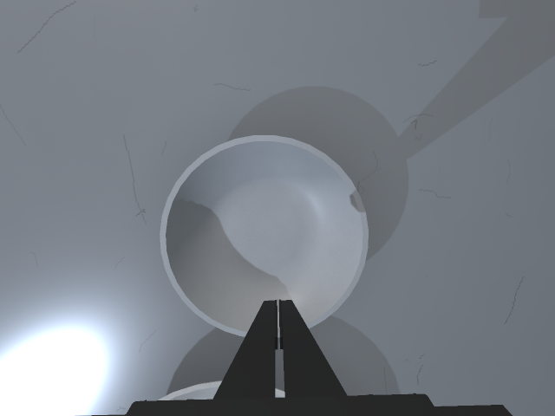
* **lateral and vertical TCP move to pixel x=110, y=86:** Left 4 inches / up 4 inches.
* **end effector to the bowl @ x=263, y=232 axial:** 2 inches.
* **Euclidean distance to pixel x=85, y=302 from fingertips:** 5 inches.
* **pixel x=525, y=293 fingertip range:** 7 inches.
